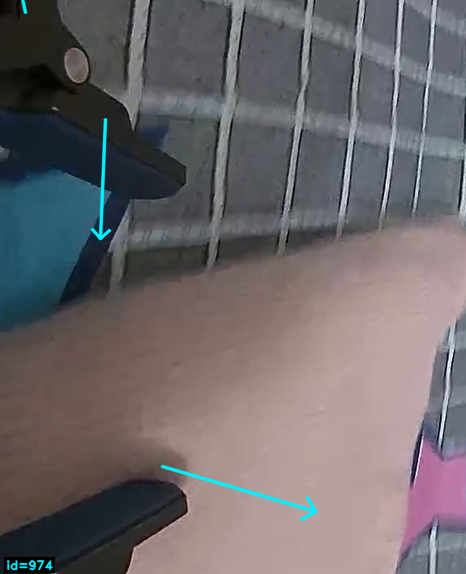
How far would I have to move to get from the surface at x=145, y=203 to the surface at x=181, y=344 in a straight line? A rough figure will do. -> about 5 cm
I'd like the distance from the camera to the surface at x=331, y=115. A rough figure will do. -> about 20 cm
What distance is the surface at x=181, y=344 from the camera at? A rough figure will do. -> about 14 cm
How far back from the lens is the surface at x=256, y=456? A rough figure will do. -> about 15 cm
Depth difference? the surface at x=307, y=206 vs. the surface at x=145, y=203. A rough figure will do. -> about 6 cm
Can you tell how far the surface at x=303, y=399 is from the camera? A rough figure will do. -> about 17 cm
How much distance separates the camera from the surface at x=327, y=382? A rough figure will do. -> about 18 cm
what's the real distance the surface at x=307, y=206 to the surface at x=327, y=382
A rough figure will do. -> about 8 cm
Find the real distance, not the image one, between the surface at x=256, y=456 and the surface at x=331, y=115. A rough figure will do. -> about 14 cm
